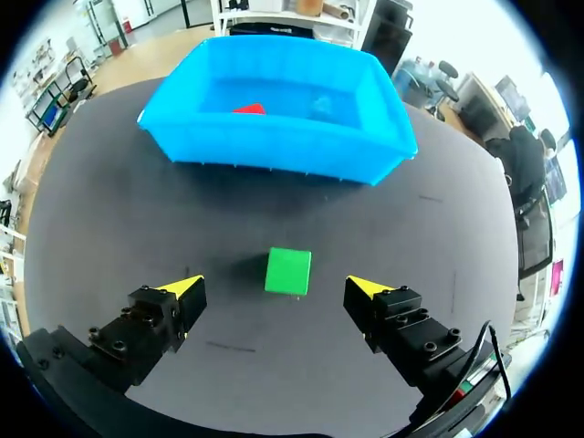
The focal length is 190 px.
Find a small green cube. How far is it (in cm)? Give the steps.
Location: (288, 265)
Edge pixels: (267, 269), (308, 273)
Size in the image = sqrt((308 - 267)^2 + (273 - 269)^2) = 41 px
True size ≈ 2.8 cm
Distance = focal length * true size / size in the image = 190 * 2.8 / 41 = 13.0 cm
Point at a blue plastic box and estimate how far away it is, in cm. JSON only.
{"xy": [303, 88], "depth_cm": 22.1}
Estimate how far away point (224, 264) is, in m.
0.154
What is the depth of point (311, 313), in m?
0.144
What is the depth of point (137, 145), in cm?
18.7
